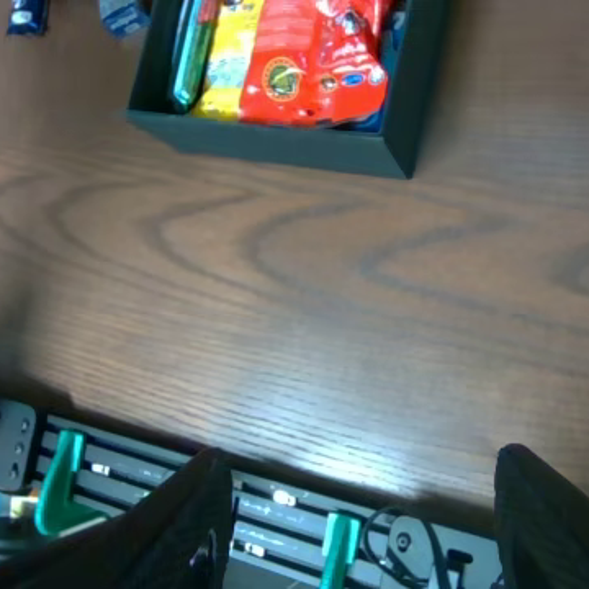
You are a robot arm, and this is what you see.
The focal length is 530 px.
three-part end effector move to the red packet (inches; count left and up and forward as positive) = 1.1, 2.1, 12.0
